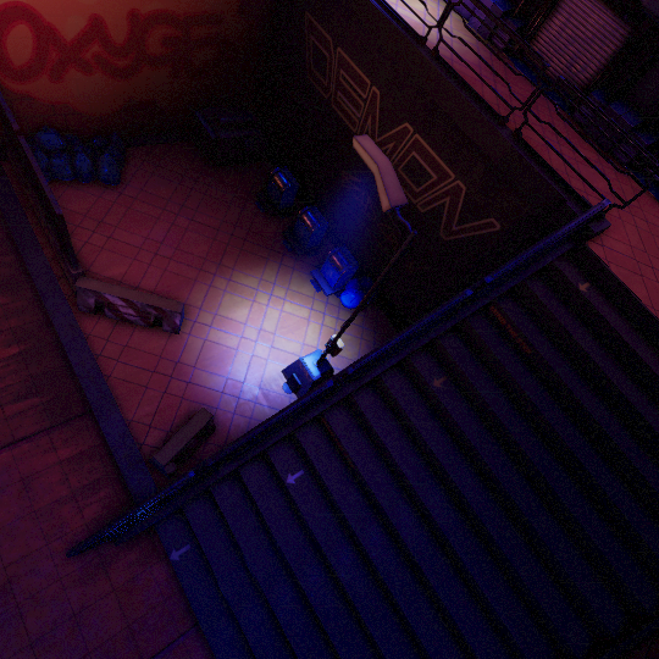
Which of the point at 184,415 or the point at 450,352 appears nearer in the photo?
the point at 450,352

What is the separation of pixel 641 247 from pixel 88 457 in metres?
13.0

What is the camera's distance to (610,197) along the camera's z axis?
9.98 metres

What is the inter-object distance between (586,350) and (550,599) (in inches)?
180

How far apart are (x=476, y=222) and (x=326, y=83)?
650 cm

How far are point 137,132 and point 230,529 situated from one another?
42.5ft

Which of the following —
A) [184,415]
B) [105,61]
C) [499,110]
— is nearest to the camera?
[184,415]

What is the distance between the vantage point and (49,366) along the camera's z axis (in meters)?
8.71

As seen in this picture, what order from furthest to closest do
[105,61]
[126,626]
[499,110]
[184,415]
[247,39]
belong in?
[247,39]
[105,61]
[499,110]
[184,415]
[126,626]

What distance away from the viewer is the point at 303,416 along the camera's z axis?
785 cm

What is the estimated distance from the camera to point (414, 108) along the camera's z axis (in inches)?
406

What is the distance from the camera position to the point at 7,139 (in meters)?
10.3

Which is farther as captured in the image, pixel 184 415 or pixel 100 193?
pixel 100 193

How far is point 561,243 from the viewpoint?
8367 millimetres

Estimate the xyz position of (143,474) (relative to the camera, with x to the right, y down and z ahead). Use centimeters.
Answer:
(-409, 318, 818)

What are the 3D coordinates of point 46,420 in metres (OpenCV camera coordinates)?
(-6.21, 2.00, 8.14)

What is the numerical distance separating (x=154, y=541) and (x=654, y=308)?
36.3 ft

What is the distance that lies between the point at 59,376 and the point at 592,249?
11.9m

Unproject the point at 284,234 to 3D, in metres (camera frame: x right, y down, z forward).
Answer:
(-1.55, -3.17, 13.34)

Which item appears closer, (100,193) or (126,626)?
(126,626)

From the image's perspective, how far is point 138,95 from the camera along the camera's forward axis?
487 inches

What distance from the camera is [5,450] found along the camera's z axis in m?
7.59

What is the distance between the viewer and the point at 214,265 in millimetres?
11789
